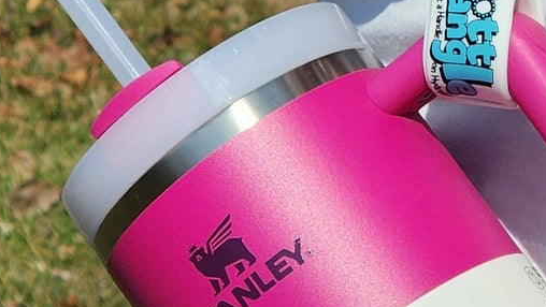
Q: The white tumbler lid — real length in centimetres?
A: 9.4 centimetres.
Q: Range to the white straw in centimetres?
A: 91.6 centimetres.
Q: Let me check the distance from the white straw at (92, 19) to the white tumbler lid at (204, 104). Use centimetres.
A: 9.5 centimetres.
